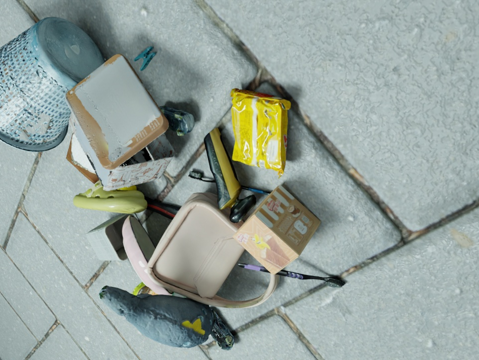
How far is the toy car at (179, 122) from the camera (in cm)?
83.4
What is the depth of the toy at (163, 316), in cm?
86.9
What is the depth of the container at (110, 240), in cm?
108.6
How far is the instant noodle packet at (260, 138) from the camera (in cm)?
72.7
